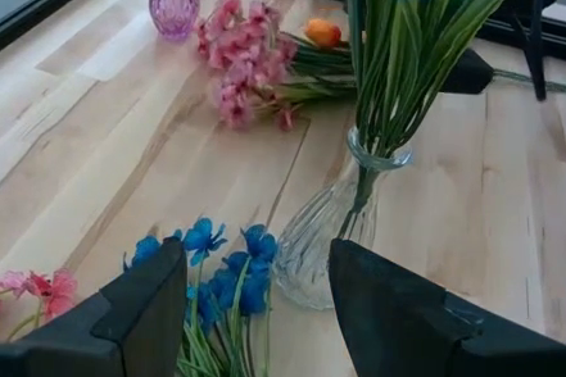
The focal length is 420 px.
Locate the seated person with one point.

This image doesn't seem to have a seated person in it.

